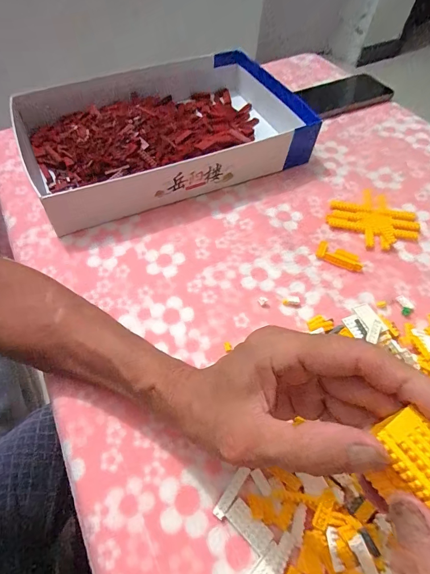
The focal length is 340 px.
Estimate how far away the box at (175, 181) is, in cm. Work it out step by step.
Opposite edges: (30, 183), (305, 104)
Physical size ≈ 39.0 cm
Size in the image = √((305 − 30)² + (183 − 104)²) = 286 px
Distance = focal length × physical size / size in the image = 340 × 39.0 / 286 = 46.4 cm
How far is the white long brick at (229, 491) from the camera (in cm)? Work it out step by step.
Opposite edges: (247, 468), (216, 517)
Physical size ≈ 4.2 cm
Size in the image = √((247 − 216)² + (517 − 468)²) = 58 px
Distance = focal length × physical size / size in the image = 340 × 4.2 / 58 = 24.6 cm
